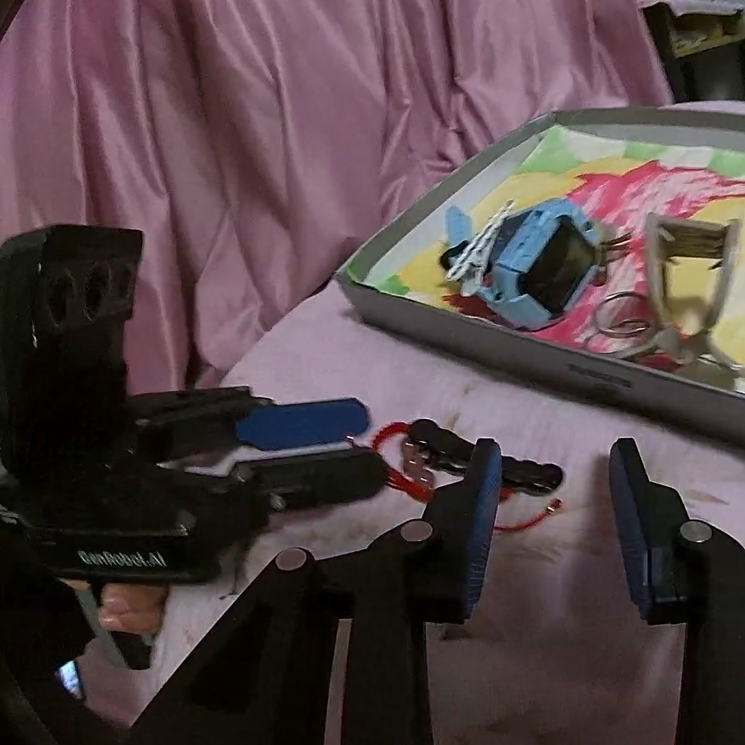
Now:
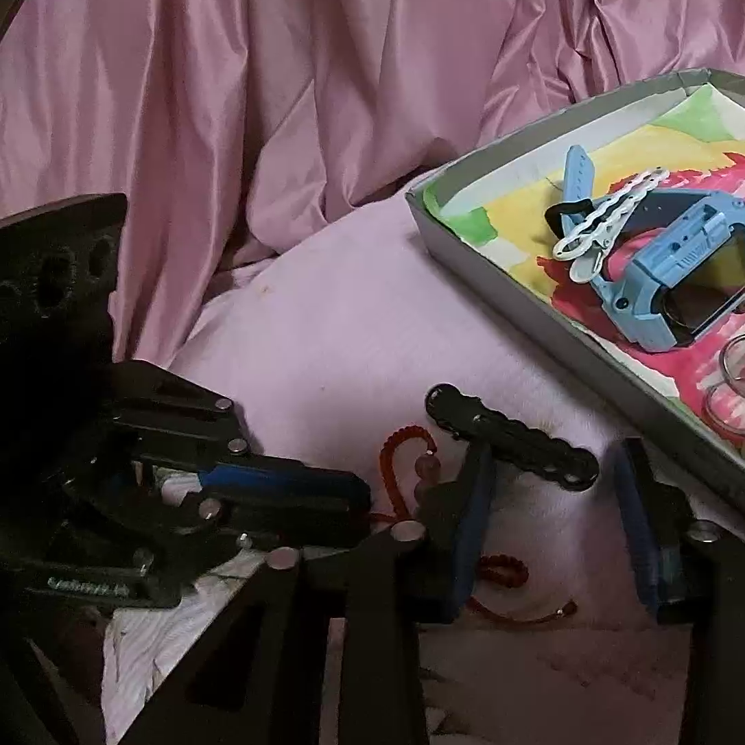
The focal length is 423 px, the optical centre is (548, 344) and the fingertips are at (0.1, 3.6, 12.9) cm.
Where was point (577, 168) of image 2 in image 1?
[455, 223]
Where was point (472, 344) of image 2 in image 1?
[415, 371]
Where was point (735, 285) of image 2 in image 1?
[581, 261]
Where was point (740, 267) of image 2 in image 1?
[579, 247]
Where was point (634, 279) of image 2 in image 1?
[500, 276]
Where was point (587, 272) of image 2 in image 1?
[472, 287]
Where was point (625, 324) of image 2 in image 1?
[507, 311]
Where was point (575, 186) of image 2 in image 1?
[456, 235]
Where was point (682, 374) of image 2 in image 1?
[563, 336]
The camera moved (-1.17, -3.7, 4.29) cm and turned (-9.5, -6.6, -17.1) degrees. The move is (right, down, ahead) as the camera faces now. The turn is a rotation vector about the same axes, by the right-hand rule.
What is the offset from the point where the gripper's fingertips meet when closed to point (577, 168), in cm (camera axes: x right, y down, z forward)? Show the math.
In image 1: (455, 223)
Lens distortion: small
With the camera's turn undone = (455, 223) rotated by (9.5, 6.6, 17.1) degrees = (552, 129)
Shift in y = 129 - 168 = -39 px
Pixels from centre = 129 - 344 = -215 px
Depth = (focal length * move down - pixels from centre * move ahead) / shift = (423 * (-3.7) - (-215) * 4.29) / (-39) = (-1565.1 - (-922.35)) / (-39) = -642.75 / (-39) = 16.5 cm
Right of the camera: about 1.2 cm
Down from the camera: about -7.4 cm
From the fingertips = (right, down, depth) - fingertips = (1.2, -7.4, 16.5) - (0.1, 3.6, 12.9) = (1.1, -11.0, 3.6) cm
Would closing now pinch that exact spot? no
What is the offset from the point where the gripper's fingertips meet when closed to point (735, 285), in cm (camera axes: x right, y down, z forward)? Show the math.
In image 1: (581, 261)
Lens distortion: large, but it has little effect on this depth
With the camera's turn undone = (581, 261) rotated by (9.5, 6.6, 17.1) degrees = (668, 206)
Shift in y = 206 - 285 = -79 px
Pixels from centre = 206 - 344 = -138 px
Depth = (focal length * move down - pixels from centre * move ahead) / shift = (423 * (-3.7) - (-138) * 4.29) / (-79) = (-1565.1 - (-592.02)) / (-79) = -973.08 / (-79) = 12.3 cm
Right of the camera: about 5.9 cm
Down from the camera: about -1.9 cm
From the fingertips = (right, down, depth) - fingertips = (5.9, -1.9, 12.3) - (0.1, 3.6, 12.9) = (5.8, -5.5, -0.6) cm
Would closing now pinch that exact spot? no
